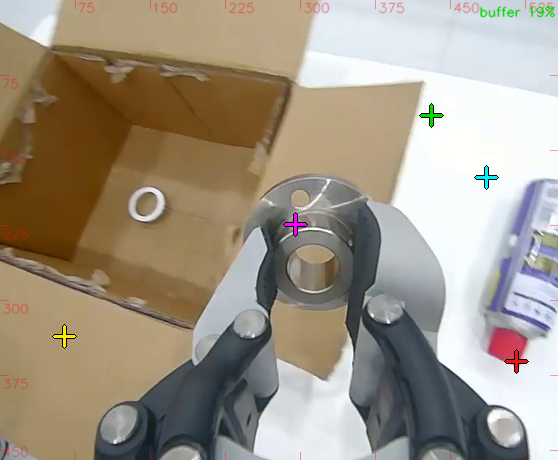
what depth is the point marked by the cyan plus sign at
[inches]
16.4 inches
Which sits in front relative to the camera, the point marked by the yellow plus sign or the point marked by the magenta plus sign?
The point marked by the magenta plus sign
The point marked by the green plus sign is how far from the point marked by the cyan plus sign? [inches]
4.4 inches
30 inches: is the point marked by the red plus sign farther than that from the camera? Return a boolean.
False
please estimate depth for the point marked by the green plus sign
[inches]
18.0 inches
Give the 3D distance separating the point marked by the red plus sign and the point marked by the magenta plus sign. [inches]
13.2 inches
